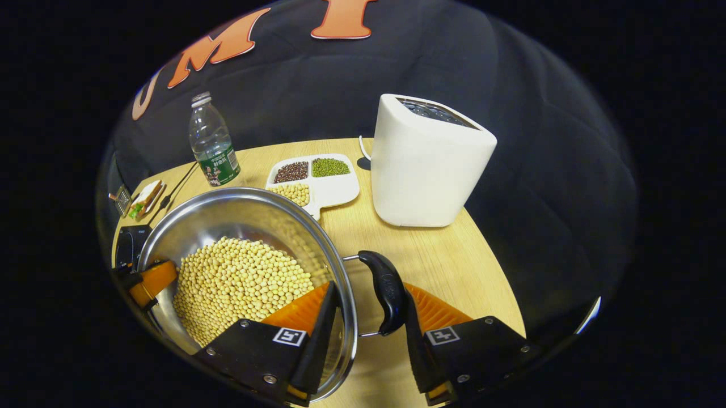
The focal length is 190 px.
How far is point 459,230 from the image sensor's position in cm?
26.1

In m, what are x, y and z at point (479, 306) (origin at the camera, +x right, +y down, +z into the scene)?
(0.150, 0.121, 0.174)

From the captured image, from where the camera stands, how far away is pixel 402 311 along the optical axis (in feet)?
0.368

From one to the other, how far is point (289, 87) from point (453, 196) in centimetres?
51.5

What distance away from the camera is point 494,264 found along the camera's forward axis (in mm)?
218

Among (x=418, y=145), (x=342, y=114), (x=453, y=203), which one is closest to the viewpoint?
(x=418, y=145)

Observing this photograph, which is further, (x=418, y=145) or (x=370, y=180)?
(x=370, y=180)

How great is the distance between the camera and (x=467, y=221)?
10.87 inches

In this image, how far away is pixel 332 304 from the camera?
114 mm

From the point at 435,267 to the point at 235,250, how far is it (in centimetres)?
25.6

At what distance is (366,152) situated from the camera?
41.2 centimetres

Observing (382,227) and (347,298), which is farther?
(382,227)

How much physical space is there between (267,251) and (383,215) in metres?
0.161

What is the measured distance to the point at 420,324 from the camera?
0.261 feet

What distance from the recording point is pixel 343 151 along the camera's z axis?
41.7 centimetres

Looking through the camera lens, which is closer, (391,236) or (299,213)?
(299,213)

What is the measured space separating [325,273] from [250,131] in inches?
21.82

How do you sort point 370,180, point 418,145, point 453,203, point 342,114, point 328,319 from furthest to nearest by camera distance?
point 342,114 → point 370,180 → point 453,203 → point 418,145 → point 328,319

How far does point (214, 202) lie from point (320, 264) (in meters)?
0.160

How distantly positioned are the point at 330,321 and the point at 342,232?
16.1 cm

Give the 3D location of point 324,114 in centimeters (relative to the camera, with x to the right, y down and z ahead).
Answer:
(-10.2, -35.4, 45.3)

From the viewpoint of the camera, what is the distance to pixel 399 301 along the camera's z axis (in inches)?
4.56

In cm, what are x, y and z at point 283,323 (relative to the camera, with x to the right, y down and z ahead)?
(-4.0, 6.2, 7.9)
